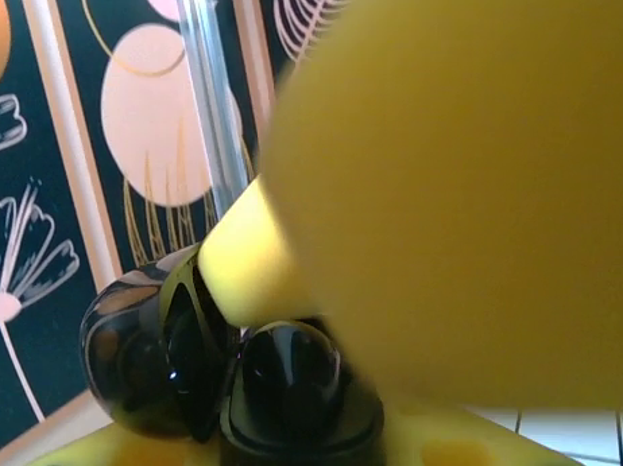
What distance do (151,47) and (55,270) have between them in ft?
1.082

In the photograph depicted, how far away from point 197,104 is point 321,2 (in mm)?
238

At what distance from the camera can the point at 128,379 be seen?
0.061 m

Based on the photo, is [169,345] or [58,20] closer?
[169,345]

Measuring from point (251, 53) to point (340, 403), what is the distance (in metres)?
0.758

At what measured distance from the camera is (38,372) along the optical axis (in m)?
0.556

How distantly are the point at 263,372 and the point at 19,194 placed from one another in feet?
1.833

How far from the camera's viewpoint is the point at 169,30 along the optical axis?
74.4 cm

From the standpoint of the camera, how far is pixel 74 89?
601 millimetres

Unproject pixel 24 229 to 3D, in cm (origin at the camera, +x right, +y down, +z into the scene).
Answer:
(-29.9, -0.4, 54.5)

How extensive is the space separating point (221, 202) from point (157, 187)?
13.7 cm

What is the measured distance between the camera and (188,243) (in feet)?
2.534

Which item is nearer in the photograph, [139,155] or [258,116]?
[139,155]

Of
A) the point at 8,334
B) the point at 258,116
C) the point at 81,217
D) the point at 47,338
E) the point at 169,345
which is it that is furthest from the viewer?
the point at 258,116

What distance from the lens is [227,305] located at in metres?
0.082

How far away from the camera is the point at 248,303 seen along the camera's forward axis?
82mm

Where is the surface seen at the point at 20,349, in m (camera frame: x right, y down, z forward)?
(-0.298, 0.119, 0.539)

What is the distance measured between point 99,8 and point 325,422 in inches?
27.26

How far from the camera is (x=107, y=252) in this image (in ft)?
2.099

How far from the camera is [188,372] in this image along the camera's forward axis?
63mm

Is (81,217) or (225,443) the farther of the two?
(81,217)

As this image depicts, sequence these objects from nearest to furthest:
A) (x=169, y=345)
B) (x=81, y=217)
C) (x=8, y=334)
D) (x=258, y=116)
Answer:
(x=169, y=345) < (x=8, y=334) < (x=81, y=217) < (x=258, y=116)

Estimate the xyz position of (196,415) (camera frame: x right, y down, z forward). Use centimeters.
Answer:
(-1.4, 2.2, 6.3)
